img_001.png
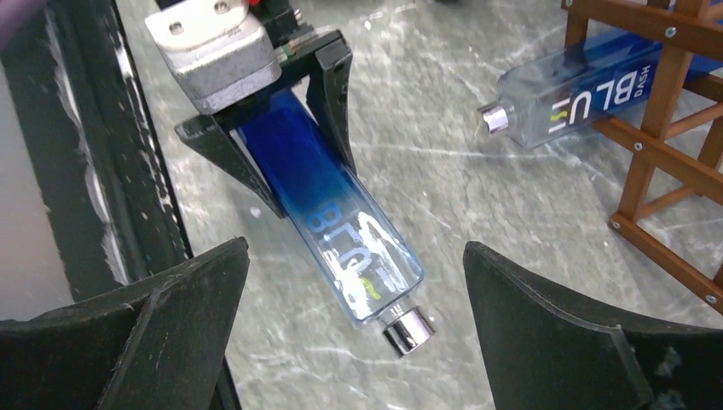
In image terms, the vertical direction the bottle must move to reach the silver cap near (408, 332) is down.
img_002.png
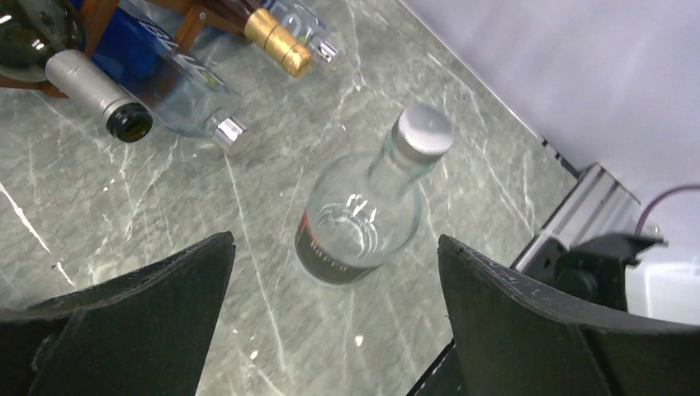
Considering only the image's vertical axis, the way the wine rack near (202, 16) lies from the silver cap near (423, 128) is up.
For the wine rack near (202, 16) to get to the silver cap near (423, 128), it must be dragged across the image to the right.
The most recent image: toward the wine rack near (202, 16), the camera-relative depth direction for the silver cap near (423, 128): farther
